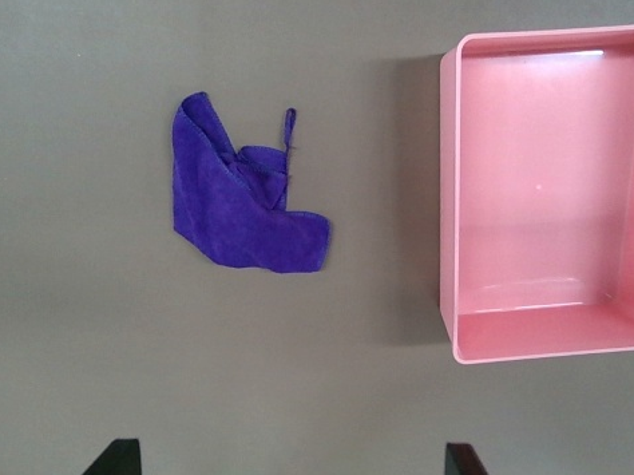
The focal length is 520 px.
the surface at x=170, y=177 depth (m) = 0.576
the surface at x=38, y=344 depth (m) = 0.627
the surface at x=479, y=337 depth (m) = 0.568
